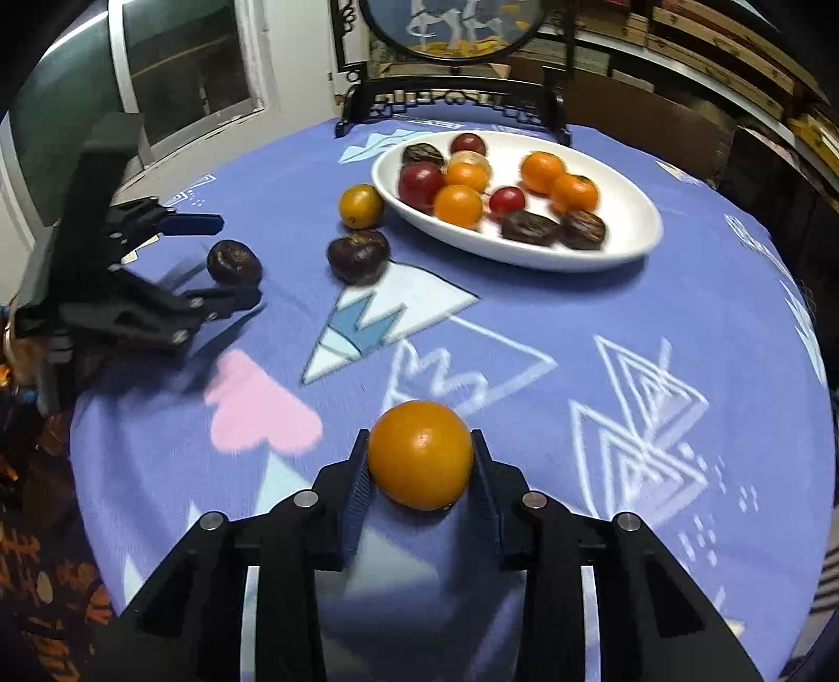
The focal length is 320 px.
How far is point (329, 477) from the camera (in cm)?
9.1
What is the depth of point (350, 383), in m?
0.158
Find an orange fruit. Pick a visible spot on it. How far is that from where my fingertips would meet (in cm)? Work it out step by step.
Where the fingertips would meet: pixel (424, 446), depth ≈ 12.9 cm
Orange fruit: pixel (421, 454), depth ≈ 10.0 cm
Ahead = object depth − fingertip depth = 10.0 − 12.9 = -2.9 cm
Right of the fingertips ≈ -0.1 cm
Down from the fingertips ≈ -0.6 cm
Distance = √(ahead² + right² + down²) = √((-2.9)² + (-0.1)² + (-0.6)²) = 3.0 cm
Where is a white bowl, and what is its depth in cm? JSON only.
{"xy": [630, 220], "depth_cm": 22.6}
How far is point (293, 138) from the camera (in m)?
0.454
